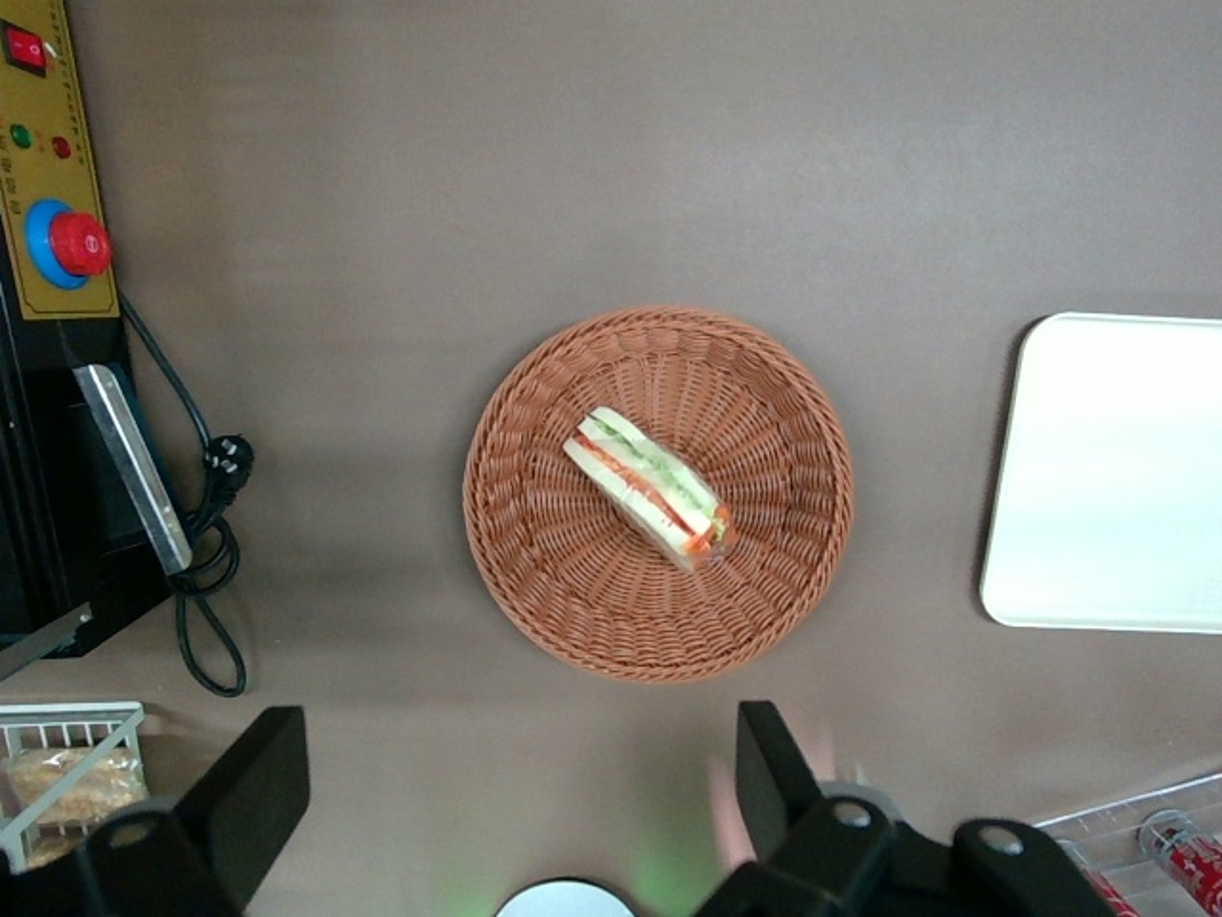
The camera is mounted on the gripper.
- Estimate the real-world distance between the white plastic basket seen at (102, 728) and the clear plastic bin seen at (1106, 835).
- About 92.5 cm.
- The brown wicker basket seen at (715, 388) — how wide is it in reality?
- About 29.2 cm.
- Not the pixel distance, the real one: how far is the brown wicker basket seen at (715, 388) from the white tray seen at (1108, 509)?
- About 35.3 cm.
